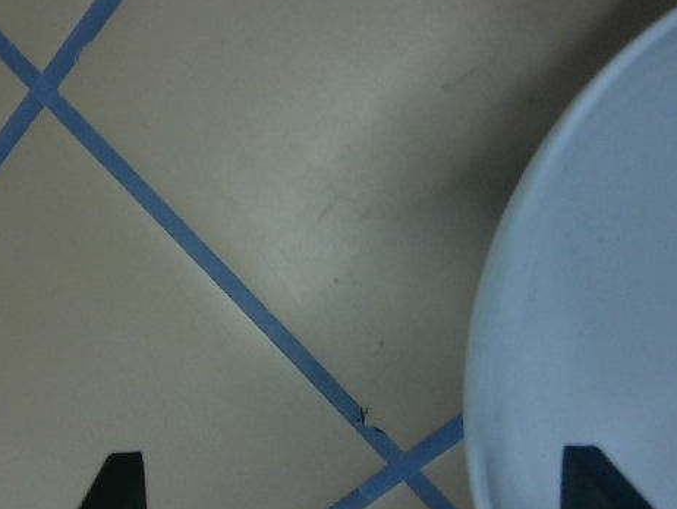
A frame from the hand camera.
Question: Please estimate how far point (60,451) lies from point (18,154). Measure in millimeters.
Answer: 156

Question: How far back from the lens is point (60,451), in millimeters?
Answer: 354

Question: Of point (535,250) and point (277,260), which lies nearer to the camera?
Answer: point (535,250)

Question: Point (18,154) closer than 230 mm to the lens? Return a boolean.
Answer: False

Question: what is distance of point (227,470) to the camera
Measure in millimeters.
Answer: 334

